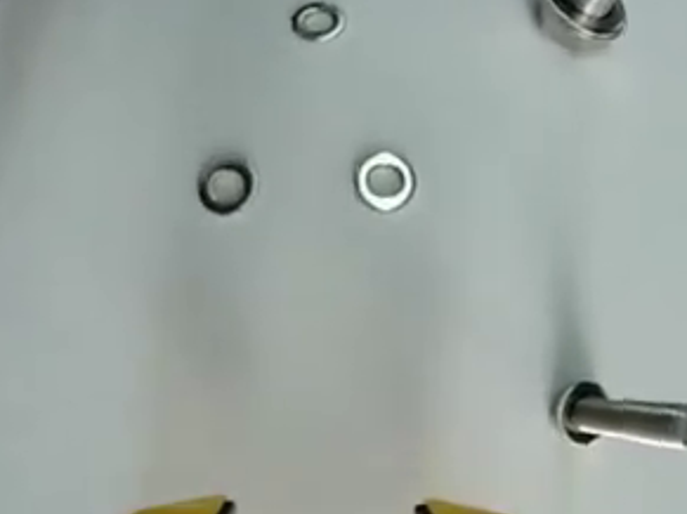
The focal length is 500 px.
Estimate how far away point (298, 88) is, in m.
0.162
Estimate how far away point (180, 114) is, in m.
0.164
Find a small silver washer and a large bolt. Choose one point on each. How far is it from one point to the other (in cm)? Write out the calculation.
Small silver washer: pixel (385, 178), depth: about 15.3 cm
Large bolt: pixel (579, 8), depth: about 14.1 cm
Offset in the image plane: about 10.0 cm
Depth offset = 15.3 - 14.1 = 1.2 cm
Distance = sqrt(offset in the image plane^2 + depth offset^2) = sqrt(10.0^2 + 1.2^2) = 10.1 cm
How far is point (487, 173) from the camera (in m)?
0.151
